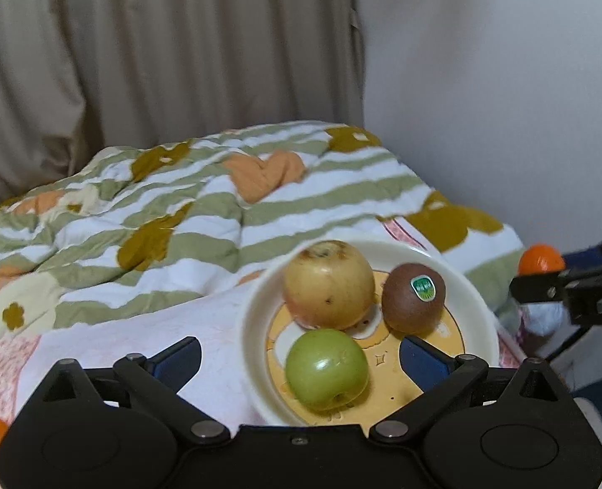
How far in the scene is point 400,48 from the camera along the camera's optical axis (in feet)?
2.84

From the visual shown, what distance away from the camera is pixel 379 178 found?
0.77 meters

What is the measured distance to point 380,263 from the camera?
0.949 feet

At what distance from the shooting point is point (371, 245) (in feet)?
0.94

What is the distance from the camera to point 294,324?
25.2 cm

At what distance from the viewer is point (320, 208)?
0.71m

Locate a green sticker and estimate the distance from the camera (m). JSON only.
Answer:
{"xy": [424, 288], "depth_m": 0.224}

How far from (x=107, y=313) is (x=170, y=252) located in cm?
17.7

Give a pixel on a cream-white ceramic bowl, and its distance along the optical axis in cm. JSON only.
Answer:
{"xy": [253, 311], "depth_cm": 23.9}

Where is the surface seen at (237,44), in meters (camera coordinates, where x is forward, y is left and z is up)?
(1.025, 0.245, 0.788)

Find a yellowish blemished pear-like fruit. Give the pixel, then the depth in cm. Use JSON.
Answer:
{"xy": [329, 284], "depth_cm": 21.6}

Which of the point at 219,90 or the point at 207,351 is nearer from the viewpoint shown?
the point at 207,351

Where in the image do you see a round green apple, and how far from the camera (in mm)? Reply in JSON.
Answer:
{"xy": [327, 369], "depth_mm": 176}

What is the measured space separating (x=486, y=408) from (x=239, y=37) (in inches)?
51.35

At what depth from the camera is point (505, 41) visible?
0.50 meters

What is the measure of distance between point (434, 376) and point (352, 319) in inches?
4.79

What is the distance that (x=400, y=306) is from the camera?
22.4cm

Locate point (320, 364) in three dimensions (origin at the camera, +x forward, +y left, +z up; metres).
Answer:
(0.178, -0.012, -0.072)

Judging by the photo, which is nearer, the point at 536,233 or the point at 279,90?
the point at 536,233

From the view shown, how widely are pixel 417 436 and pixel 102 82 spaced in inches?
52.19

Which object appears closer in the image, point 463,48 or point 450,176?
point 463,48
